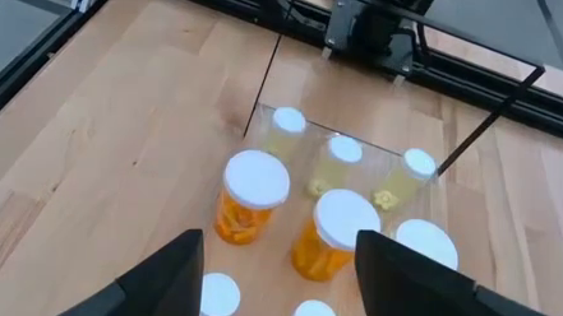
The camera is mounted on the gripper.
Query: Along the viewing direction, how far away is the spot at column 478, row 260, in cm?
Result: Estimated at 44.1 centimetres.
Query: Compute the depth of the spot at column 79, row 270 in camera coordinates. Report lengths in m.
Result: It's roughly 0.309 metres from the lens.
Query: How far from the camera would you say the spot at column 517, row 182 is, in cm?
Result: The depth is 54.1 centimetres.
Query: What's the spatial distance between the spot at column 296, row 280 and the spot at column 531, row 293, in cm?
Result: Best guess: 27.0 centimetres.
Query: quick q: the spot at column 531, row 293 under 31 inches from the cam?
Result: Yes
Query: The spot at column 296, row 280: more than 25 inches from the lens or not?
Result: No
